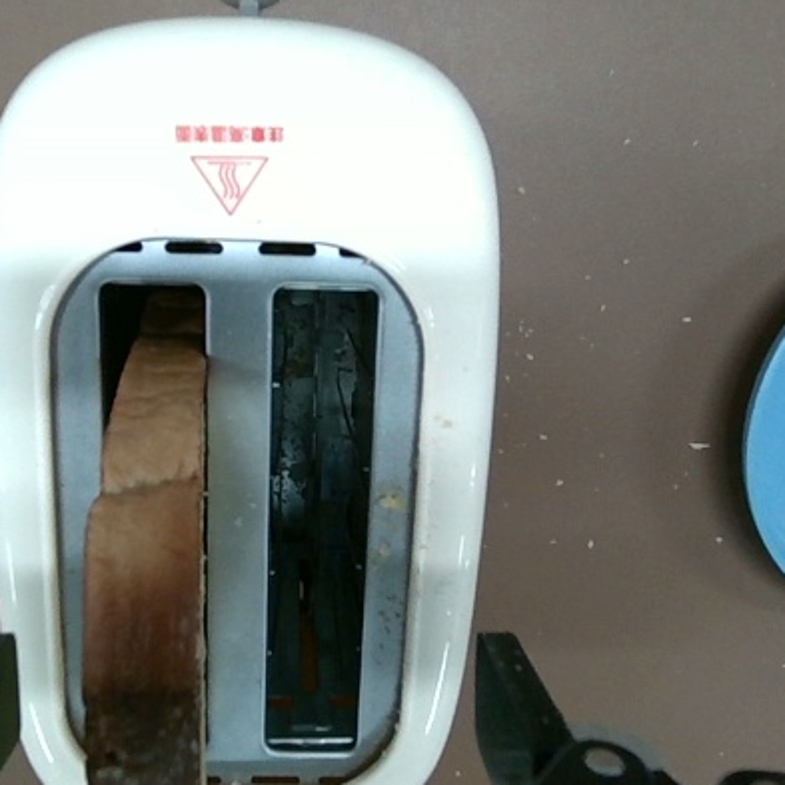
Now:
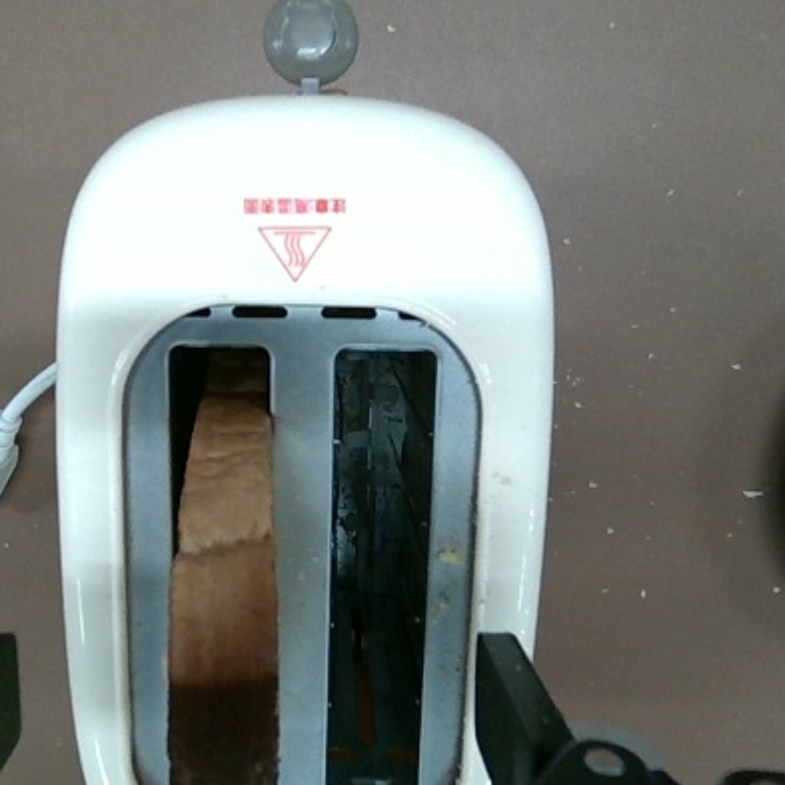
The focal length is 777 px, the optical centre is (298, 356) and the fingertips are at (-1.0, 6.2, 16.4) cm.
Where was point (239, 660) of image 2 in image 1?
[158, 603]
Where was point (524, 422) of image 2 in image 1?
[467, 364]
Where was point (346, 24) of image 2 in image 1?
out of view
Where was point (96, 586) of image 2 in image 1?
[25, 532]
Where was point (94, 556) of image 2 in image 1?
[23, 502]
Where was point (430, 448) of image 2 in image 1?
[372, 392]
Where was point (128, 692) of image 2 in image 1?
[61, 642]
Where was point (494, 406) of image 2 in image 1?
[436, 348]
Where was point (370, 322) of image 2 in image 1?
[309, 259]
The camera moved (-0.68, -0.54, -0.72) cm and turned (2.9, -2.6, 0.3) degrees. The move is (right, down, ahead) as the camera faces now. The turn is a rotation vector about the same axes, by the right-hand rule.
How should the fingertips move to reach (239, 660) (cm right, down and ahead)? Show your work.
Match in image 1: (158, 603)
Lens distortion: small
Without the rotation = (158, 603) rotated by (-2.9, 2.6, -0.3) degrees = (193, 646)
Disparity in x = 193 - 239 = -46 px
Pixels from centre = 193 - 298 = -105 px
Depth = (focal length * move right - pixels from centre * move ahead) / disparity = (777 * (-0.68) - (-105) * (-0.72)) / (-46) = (-528.36 - 75.6) / (-46) = -603.96 / (-46) = 13.1 cm
Right of the camera = (x - centre x) * depth / focal length = (239 - 298) * 13.1 / 777 = -1.0 cm
Down from the camera = (y - centre y) * depth / focal length = (660 - 356) * 13.1 / 777 = 5.1 cm
From the fingertips = (right, down, depth) - fingertips = (-1.0, 5.1, 13.1) - (-1.0, 6.2, 16.4) = (0.0, -1.1, -3.3) cm
Between the fingers? maybe
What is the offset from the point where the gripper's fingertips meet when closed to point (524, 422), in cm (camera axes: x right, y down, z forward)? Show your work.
Match in image 1: (467, 364)
Lens distortion: small
Without the rotation = (467, 364) rotated by (-2.9, 2.6, -0.3) degrees = (505, 403)
Disparity in x = 505 - 524 = -19 px
Pixels from centre = 505 - 298 = 207 px
Depth = (focal length * move right - pixels from centre * move ahead) / disparity = (777 * (-0.68) - 207 * (-0.72)) / (-19) = (-528.36 - (-149.04)) / (-19) = -379.32 / (-19) = 20.0 cm
Right of the camera = (x - centre x) * depth / focal length = (524 - 298) * 20.0 / 777 = 5.8 cm
Down from the camera = (y - centre y) * depth / focal length = (422 - 356) * 20.0 / 777 = 1.7 cm
From the fingertips = (right, down, depth) - fingertips = (5.8, 1.7, 20.0) - (-1.0, 6.2, 16.4) = (6.8, -4.5, 3.6) cm
Between the fingers? no
